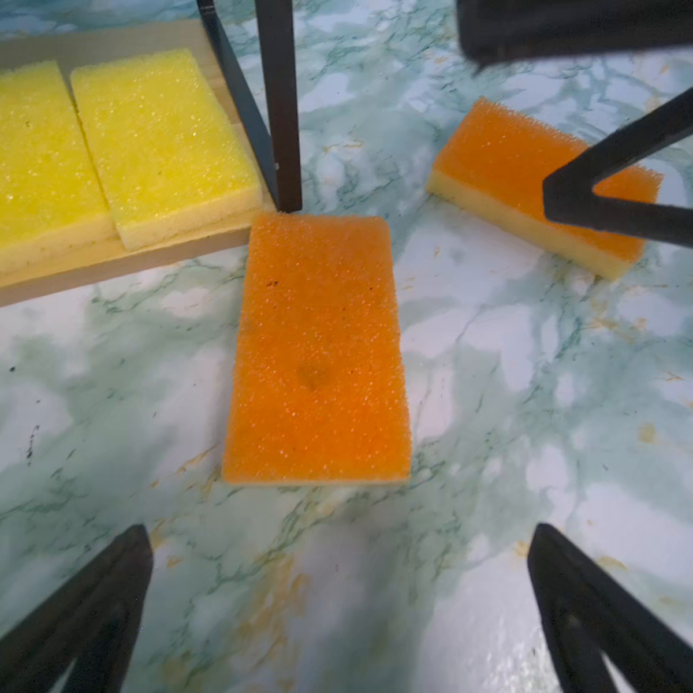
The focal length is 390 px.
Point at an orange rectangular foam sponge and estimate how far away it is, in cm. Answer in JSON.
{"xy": [319, 414], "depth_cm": 14.5}
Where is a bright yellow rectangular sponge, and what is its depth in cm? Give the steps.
Pixel: (177, 171)
Endpoints: (94, 163), (227, 117)
Span in the image = sqrt((227 - 94)^2 + (163 - 117)^2) = 141 px
True span: about 6.8 cm
Depth = focal length * true span / span in the image = 390 * 6.8 / 141 = 18.8 cm
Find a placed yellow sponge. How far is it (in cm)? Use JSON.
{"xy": [7, 179], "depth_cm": 17.4}
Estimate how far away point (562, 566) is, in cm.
8.3
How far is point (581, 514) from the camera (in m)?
0.154
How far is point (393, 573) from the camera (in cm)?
14.0
